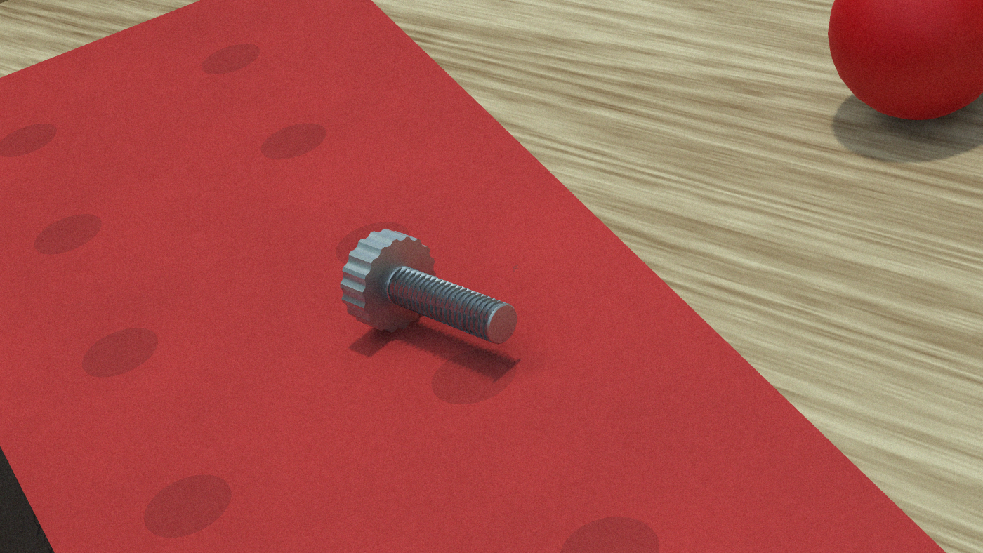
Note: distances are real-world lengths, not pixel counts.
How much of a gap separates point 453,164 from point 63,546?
128mm

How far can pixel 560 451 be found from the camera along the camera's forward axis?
0.982ft

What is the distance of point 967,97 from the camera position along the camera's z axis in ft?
1.14

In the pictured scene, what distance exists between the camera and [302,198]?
39.2 centimetres

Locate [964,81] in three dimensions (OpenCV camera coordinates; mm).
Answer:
(94, -39, 342)

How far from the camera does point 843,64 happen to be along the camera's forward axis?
35.1 cm

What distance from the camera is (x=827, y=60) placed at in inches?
15.36

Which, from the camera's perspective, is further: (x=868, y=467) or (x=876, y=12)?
(x=876, y=12)

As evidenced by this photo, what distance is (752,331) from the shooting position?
0.32 m

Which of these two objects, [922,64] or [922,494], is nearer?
[922,494]

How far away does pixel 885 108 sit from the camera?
351 millimetres

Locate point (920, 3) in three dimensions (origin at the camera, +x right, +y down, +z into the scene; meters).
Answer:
(0.084, -0.053, 0.337)

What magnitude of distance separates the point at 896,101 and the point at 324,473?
137mm

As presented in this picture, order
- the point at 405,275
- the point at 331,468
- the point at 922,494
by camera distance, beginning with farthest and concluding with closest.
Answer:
the point at 405,275
the point at 331,468
the point at 922,494

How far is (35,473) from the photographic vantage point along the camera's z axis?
32.9 cm

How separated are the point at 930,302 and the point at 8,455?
0.18 m

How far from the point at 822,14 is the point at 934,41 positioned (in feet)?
0.24

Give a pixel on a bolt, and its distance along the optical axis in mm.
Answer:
(412,289), 329 mm
